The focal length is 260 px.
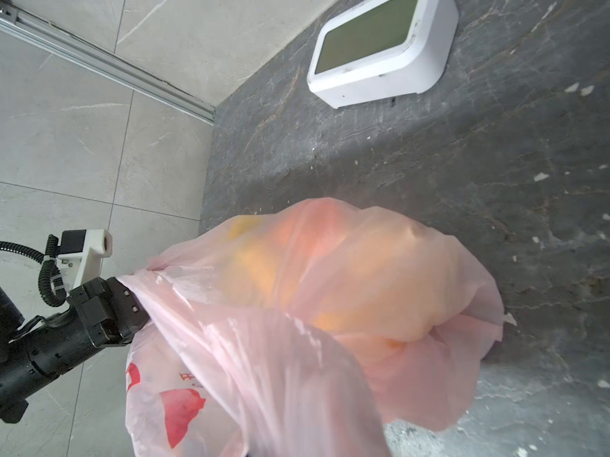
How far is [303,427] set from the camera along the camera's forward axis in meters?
0.063

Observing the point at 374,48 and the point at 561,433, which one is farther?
the point at 374,48

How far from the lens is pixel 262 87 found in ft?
1.586

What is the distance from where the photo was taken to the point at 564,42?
0.177 m

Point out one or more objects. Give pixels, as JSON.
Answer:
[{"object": "bag", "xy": [339, 296]}]

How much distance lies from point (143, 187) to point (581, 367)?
2.451 feet

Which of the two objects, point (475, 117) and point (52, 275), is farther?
point (52, 275)

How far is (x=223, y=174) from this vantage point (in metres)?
0.559

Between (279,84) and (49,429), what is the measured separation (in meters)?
0.795

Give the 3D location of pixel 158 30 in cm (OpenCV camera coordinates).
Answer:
(-28.1, -35.4, 47.7)

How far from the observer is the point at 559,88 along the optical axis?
6.91 inches

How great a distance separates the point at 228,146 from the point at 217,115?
13.1 cm

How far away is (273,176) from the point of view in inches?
16.08

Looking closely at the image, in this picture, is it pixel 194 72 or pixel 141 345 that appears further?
pixel 194 72

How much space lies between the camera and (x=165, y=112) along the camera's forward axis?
65.4cm

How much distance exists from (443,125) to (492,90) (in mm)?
37

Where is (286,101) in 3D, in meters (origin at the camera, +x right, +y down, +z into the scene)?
(-0.031, -0.191, 0.412)

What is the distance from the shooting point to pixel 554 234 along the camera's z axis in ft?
0.547
